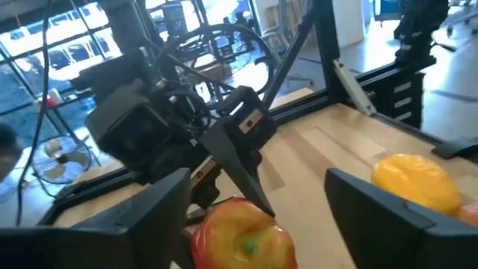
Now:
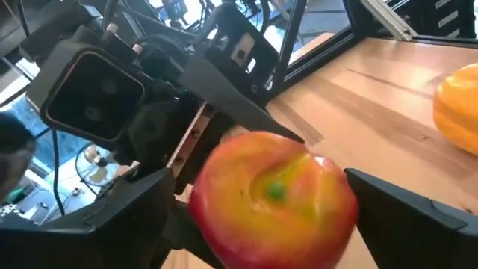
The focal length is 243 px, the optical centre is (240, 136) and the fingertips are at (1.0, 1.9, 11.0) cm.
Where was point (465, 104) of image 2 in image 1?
[389, 185]
